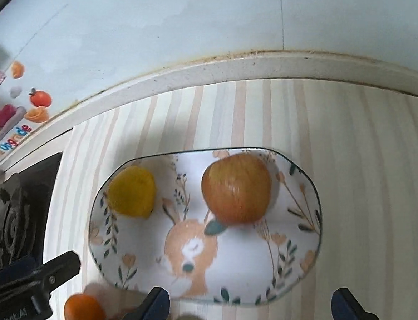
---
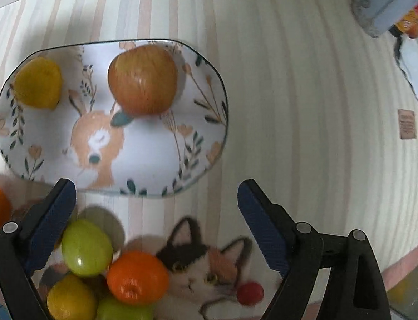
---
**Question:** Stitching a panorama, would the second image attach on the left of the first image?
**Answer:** No.

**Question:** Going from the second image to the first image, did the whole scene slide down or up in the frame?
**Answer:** Down.

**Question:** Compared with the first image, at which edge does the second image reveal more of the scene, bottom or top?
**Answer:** Bottom.

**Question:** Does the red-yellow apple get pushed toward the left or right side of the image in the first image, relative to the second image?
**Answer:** Right.

